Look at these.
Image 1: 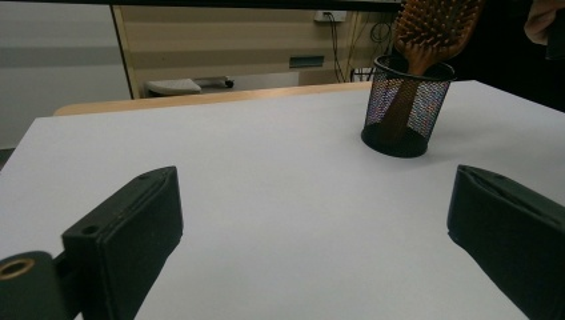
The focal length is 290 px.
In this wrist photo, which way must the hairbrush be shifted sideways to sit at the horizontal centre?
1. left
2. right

1. left

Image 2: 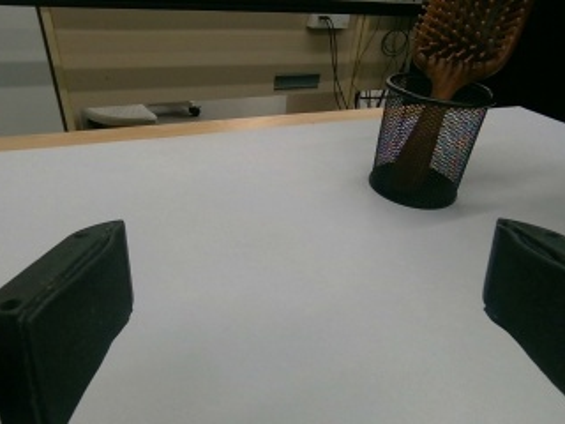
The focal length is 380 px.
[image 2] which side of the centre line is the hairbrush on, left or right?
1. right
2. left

1. right

